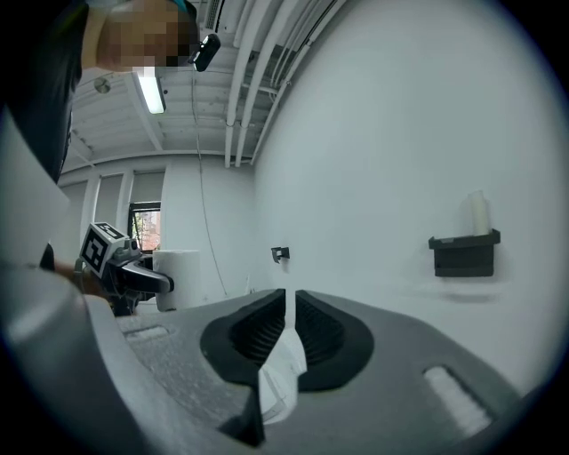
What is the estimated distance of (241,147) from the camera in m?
1.953

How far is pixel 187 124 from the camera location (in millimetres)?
1601

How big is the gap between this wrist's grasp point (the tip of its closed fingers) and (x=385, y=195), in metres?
0.500

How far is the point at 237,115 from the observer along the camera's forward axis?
1534mm

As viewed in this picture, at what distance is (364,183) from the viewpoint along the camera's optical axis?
0.491m

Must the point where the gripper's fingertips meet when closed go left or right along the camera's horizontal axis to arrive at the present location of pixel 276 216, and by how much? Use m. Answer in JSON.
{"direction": "left", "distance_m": 0.098}

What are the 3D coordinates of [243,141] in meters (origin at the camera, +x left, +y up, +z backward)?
(0.663, 1.251, -1.836)

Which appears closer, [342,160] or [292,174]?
[342,160]

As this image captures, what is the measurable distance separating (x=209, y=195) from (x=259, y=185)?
891mm

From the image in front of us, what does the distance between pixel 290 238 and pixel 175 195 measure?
212.7 centimetres

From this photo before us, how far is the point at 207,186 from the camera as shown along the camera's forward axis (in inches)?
83.07

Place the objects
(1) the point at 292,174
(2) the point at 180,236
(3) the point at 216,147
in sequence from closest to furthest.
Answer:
(1) the point at 292,174 → (2) the point at 180,236 → (3) the point at 216,147

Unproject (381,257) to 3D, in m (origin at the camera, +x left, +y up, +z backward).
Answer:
(-0.358, -0.129, -0.433)

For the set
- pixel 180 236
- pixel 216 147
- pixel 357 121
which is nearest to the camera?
pixel 357 121

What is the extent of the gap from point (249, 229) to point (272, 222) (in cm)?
82.6

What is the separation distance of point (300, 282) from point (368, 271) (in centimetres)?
57.4

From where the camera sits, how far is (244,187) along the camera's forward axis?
7.700ft

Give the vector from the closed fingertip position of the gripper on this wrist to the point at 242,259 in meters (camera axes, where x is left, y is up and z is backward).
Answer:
(0.675, -0.510, -1.885)

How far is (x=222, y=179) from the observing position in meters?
2.244

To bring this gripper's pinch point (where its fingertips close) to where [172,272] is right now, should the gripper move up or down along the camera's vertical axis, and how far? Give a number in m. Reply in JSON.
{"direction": "down", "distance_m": 0.027}

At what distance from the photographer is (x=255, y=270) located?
2008 millimetres

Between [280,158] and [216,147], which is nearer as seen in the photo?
[280,158]

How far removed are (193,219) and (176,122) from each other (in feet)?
5.387

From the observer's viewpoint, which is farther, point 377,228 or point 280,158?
point 280,158

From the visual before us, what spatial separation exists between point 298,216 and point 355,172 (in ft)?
1.757

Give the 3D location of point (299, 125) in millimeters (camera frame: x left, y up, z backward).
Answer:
(-106, 799, -962)

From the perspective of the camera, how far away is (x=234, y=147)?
83.67 inches
